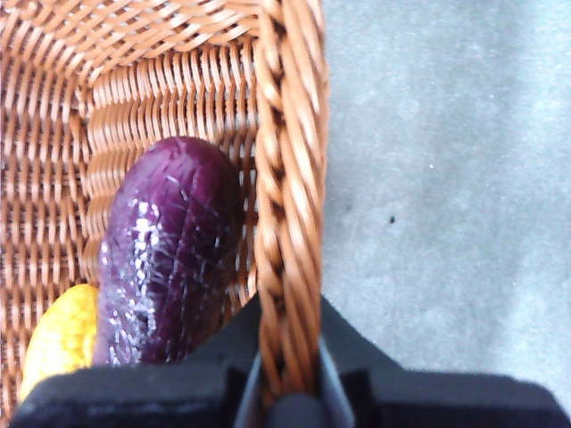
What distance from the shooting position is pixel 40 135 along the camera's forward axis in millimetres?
223

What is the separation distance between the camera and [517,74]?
0.194m

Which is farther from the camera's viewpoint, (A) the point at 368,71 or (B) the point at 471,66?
(A) the point at 368,71

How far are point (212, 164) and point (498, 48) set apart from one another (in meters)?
0.154

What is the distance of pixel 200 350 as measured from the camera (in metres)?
0.085

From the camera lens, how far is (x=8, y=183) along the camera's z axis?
0.212m

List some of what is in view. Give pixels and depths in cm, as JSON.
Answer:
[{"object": "corn", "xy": [58, 343], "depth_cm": 18.4}, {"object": "eggplant", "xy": [166, 259], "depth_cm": 13.7}]

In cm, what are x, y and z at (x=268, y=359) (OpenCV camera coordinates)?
(-0.5, 3.3, 9.0)

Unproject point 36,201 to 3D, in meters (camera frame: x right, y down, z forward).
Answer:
(-0.140, -0.006, 0.220)

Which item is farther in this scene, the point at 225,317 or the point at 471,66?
the point at 471,66

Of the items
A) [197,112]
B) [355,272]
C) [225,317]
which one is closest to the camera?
[225,317]

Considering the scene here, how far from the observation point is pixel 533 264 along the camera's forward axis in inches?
7.12

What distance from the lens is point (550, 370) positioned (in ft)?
0.568

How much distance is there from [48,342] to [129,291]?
0.267 feet

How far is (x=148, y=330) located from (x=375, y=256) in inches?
4.67

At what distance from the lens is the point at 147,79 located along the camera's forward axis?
0.686ft

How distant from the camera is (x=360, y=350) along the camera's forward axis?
8.7 cm

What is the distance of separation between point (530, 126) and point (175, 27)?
17.2 cm
